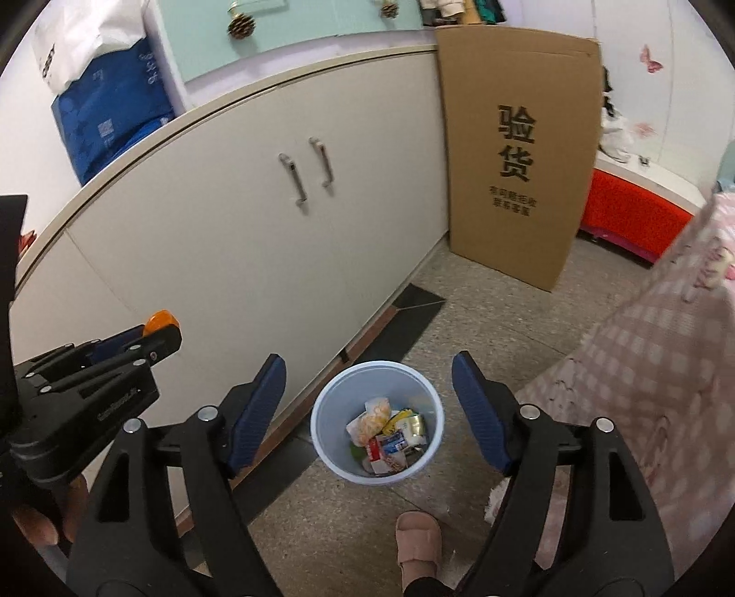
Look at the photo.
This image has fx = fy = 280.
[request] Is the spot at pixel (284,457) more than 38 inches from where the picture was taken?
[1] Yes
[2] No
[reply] [2]
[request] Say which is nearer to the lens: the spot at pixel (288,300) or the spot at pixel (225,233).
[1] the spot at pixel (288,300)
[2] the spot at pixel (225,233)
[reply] [2]
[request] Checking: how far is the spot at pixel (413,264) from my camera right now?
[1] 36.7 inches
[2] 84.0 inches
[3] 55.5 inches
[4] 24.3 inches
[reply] [1]
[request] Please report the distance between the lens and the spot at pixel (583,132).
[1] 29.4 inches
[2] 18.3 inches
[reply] [2]
